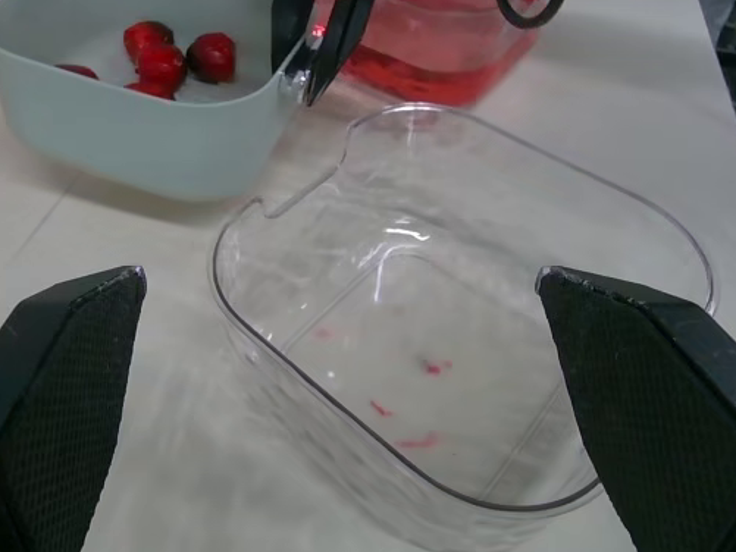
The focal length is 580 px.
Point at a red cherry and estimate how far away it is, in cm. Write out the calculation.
Position in the image: (210, 55)
Edges: (211, 33), (211, 82)
Size in pixels = 82 - 33 = 49 px
True size: about 3.0 cm
Depth = focal length * true size / size in pixels = 580 * 3.0 / 49 = 35.5 cm
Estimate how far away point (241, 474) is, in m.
0.227
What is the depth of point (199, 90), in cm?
37.1
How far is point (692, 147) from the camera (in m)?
0.359
